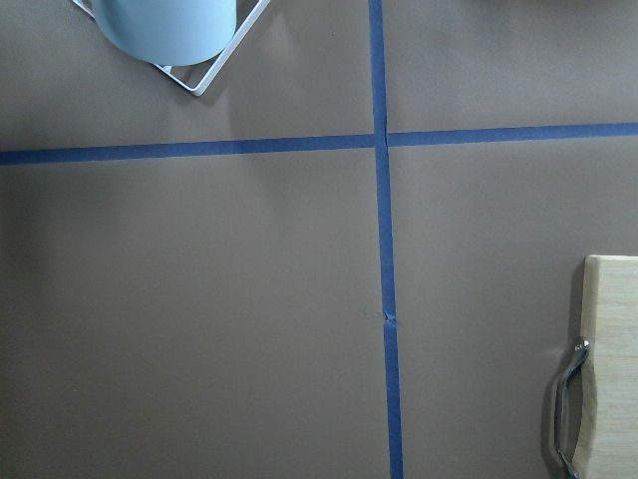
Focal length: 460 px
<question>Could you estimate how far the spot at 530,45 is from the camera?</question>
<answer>13.6 in.</answer>
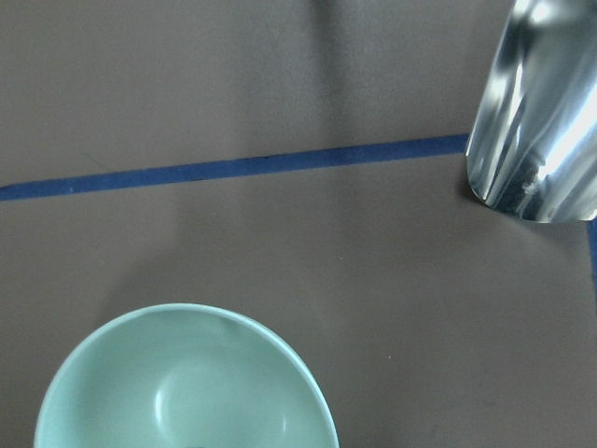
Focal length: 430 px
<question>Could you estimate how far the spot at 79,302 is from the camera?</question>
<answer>10.0 in.</answer>
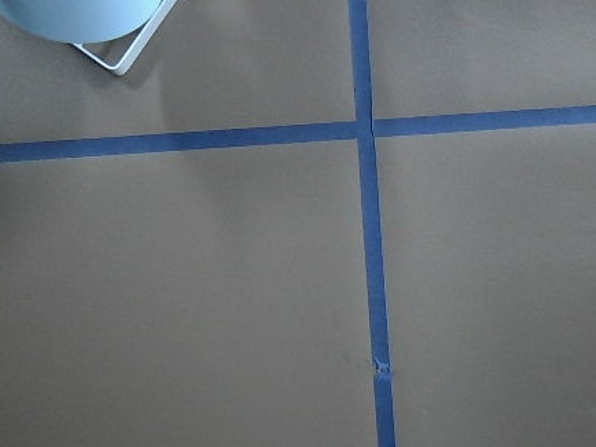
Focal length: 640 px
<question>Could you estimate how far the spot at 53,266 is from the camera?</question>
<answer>14.0 in.</answer>
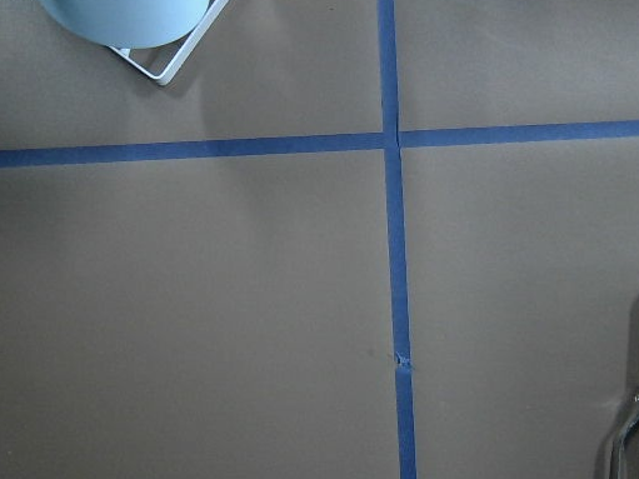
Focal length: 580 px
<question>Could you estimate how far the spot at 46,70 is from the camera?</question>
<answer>13.5 in.</answer>
